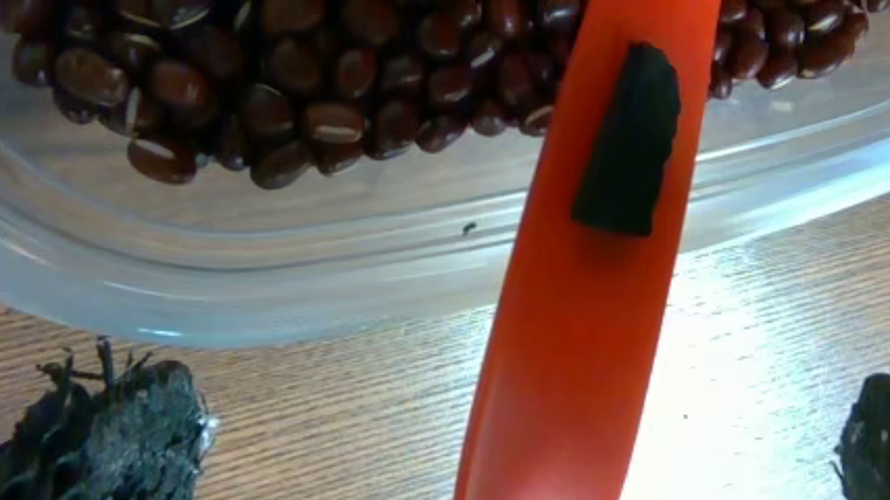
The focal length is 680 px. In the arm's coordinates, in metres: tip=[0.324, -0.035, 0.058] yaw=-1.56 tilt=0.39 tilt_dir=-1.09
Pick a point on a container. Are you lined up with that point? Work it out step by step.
Container: pixel (382, 228)
Going straight down, the gripper lands at: (431, 236)
Gap right in the picture ≈ -0.011 m
Gap up in the picture ≈ 0.004 m
Picture right, in the arm's axes = (cos(yaw), sin(yaw)) = (cos(-1.56), sin(-1.56)) = (0.011, -1.000)
Picture up, in the arm's axes = (-sin(yaw), cos(yaw)) = (1.000, 0.011)
Move = gap right × picture right + gap up × picture up = -0.011 × (0.011, -1.000) + 0.004 × (1.000, 0.011) = (0.004, 0.011) m
Goal = tip + move = (0.324, -0.035) + (0.004, 0.011) = (0.328, -0.024) m
Distance to move = √(0.004² + 0.011²) = 0.012 m
Lined up (within 0.02 m)? 0.012 < 0.02, so yes
